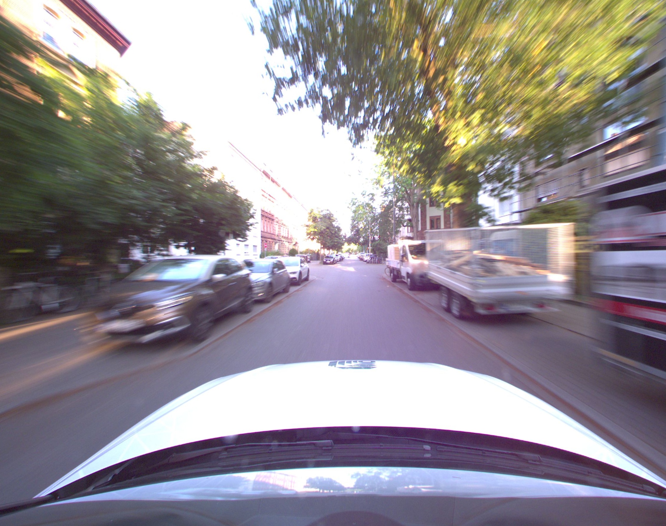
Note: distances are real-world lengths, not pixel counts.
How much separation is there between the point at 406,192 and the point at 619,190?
42585mm

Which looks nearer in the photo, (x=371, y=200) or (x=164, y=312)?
(x=164, y=312)

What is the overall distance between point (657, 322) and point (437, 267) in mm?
5240

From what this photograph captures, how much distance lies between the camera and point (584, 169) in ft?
46.2

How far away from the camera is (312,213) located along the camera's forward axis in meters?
46.2

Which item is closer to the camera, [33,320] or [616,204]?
[616,204]

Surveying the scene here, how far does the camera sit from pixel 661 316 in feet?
7.85

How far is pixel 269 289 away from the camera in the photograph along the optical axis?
380 inches

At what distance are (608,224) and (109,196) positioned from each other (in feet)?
36.8

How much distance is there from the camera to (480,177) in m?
9.81

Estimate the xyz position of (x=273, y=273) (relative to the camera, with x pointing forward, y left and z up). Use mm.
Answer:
(10401, 2090, -367)

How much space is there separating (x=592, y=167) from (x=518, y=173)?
270 inches

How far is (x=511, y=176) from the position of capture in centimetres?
1028

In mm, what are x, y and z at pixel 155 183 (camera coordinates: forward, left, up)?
(11254, 6720, 3007)

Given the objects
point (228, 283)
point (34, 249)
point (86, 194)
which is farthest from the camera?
point (86, 194)

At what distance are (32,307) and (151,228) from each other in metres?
5.07

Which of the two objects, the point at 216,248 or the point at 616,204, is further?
the point at 216,248

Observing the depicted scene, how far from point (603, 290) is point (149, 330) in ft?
20.4

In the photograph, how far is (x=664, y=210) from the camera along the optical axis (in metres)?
2.31

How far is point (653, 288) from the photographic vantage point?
2445 millimetres

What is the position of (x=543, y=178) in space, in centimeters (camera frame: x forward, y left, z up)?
(1598, -1237, 490)

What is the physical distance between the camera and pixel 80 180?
7.58 m

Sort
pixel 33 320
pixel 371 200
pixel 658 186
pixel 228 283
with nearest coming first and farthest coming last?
pixel 658 186
pixel 228 283
pixel 33 320
pixel 371 200
